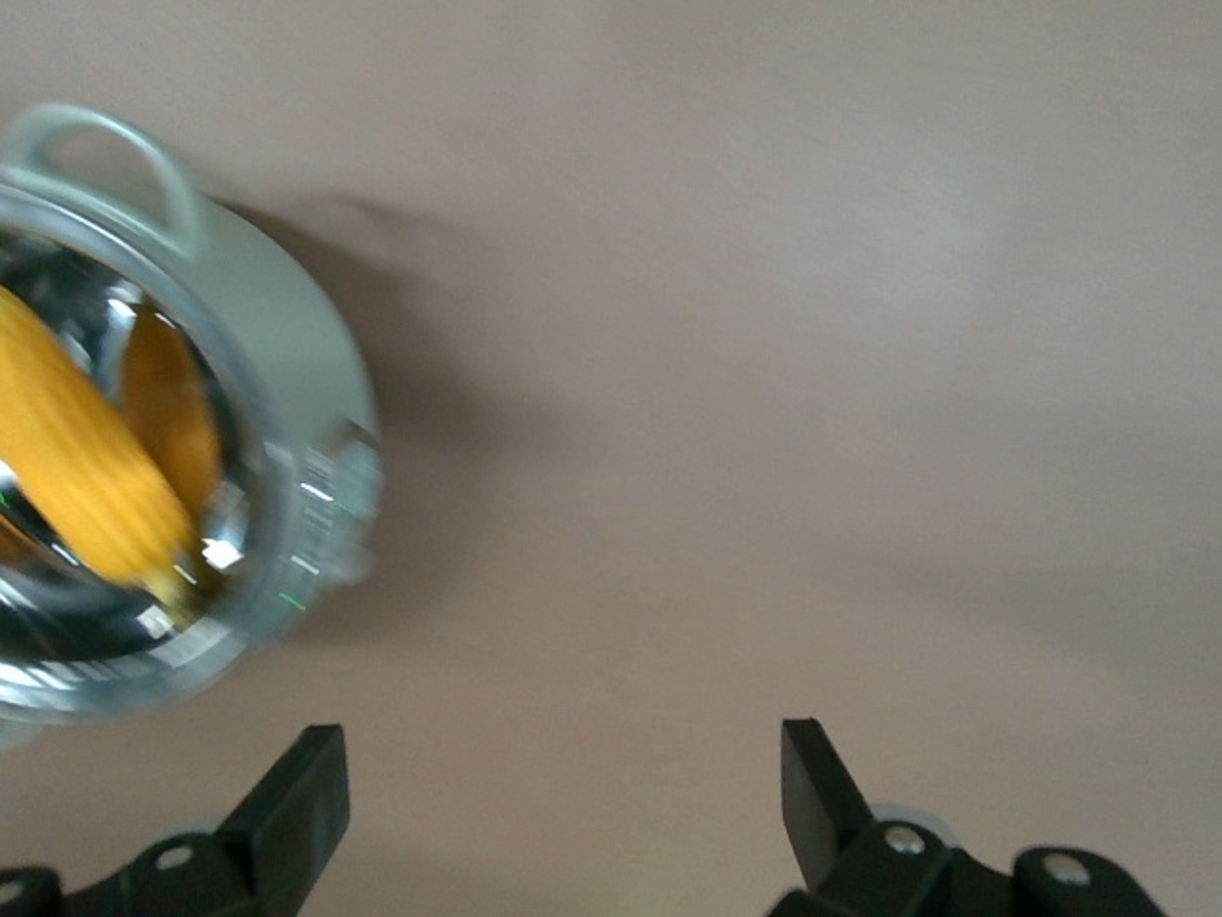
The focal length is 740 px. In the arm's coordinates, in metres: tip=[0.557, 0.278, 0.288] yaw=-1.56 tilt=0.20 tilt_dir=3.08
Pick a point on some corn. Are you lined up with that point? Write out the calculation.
Corn: pixel (96, 470)
Where the gripper would land: (599, 410)
Error right in the picture ≈ -0.207 m
Error up in the picture ≈ 0.011 m, ignoring height (the point only appears below the landing spot because of the viewpoint)
Picture right, in the arm's axes = (cos(yaw), sin(yaw)) = (cos(-1.56), sin(-1.56)) = (0.011, -1.000)
Picture up, in the arm's axes = (-sin(yaw), cos(yaw)) = (1.000, 0.011)
Move = error right × picture right + error up × picture up = -0.207 × (0.011, -1.000) + 0.011 × (1.000, 0.011) = (0.009, 0.207) m
Target = tip + move = (0.557, 0.278) + (0.009, 0.207) = (0.566, 0.485) m
Length of the move = √(0.009² + 0.207²) = 0.207 m
Lined up (within 0.02 m)? 0.207 ≥ 0.02, so no
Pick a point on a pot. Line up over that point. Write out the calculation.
Pot: pixel (287, 363)
Where the gripper would land: (599, 410)
Error right in the picture ≈ -0.135 m
Error up in the picture ≈ 0.049 m
Picture right, in the arm's axes = (cos(yaw), sin(yaw)) = (cos(-1.56), sin(-1.56)) = (0.011, -1.000)
Picture up, in the arm's axes = (-sin(yaw), cos(yaw)) = (1.000, 0.011)
Move = error right × picture right + error up × picture up = -0.135 × (0.011, -1.000) + 0.049 × (1.000, 0.011) = (0.048, 0.136) m
Target = tip + move = (0.557, 0.278) + (0.048, 0.136) = (0.605, 0.414) m
Length of the move = √(0.048² + 0.136²) = 0.144 m
Lined up before the move (within 0.02 m)? 0.144 ≥ 0.02, so no
